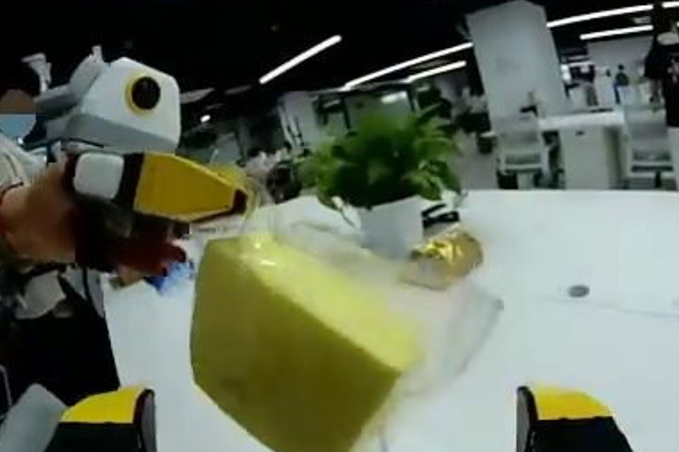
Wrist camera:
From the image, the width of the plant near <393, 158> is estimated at 18.9 cm.
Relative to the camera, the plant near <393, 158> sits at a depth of 76.9 cm.
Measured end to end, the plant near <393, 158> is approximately 34.4 cm.
